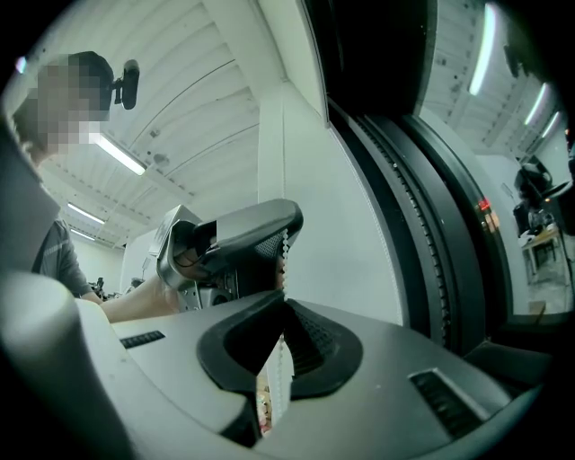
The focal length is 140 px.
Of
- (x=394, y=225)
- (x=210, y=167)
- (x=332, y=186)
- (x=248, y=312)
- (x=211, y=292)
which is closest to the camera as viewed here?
(x=248, y=312)

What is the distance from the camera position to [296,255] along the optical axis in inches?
9.67

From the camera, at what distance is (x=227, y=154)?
61.94 inches

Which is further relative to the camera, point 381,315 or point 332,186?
point 332,186

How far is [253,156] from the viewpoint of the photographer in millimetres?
1677

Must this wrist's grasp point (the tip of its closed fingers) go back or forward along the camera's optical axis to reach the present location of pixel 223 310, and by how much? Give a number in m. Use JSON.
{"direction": "back", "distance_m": 0.035}

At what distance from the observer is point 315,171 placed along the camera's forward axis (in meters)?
0.298

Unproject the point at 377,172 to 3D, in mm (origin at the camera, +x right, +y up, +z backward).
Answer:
(183, 108, -226)

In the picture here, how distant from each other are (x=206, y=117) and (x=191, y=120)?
0.173 meters

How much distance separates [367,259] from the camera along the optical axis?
0.200 m

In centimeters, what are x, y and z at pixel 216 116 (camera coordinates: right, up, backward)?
(-71.0, 116.9, -109.0)

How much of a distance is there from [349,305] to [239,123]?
1.738 meters

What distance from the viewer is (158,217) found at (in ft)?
7.872

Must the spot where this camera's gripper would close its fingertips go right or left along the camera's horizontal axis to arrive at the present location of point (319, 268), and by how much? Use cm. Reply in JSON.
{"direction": "right", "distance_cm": 6.6}

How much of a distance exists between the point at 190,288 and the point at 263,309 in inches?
3.24

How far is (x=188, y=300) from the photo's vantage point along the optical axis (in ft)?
0.348

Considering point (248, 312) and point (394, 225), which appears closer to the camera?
point (248, 312)

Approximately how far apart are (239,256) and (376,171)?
286 millimetres

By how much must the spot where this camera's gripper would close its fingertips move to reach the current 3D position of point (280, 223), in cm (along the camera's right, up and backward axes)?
(0.3, 5.7, -1.1)

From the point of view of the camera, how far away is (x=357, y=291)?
18.8cm

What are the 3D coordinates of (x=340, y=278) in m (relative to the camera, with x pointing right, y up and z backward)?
(0.092, -0.084, -0.205)

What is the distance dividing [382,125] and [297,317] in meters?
0.373

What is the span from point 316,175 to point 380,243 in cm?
19.3

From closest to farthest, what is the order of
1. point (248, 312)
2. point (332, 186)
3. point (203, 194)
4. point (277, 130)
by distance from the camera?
point (248, 312), point (332, 186), point (277, 130), point (203, 194)

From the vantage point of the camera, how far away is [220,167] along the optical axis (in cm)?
175.7

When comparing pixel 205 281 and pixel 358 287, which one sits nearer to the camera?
pixel 205 281

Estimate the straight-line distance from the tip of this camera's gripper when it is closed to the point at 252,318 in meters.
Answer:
0.039
